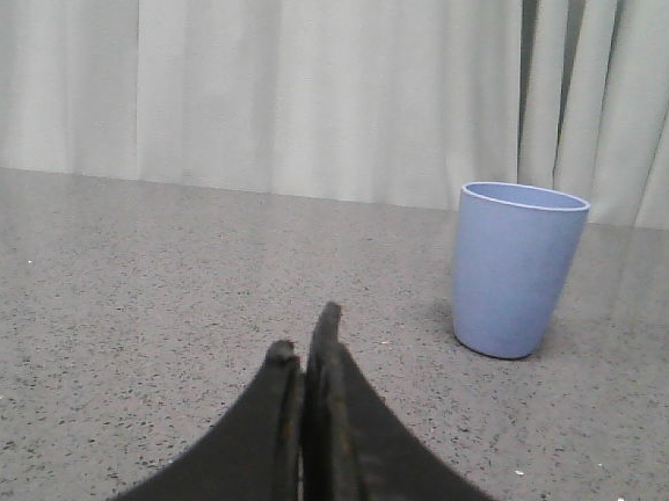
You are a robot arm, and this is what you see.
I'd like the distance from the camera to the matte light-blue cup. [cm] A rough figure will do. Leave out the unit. 34
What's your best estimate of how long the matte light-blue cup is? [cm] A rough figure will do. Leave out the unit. 12
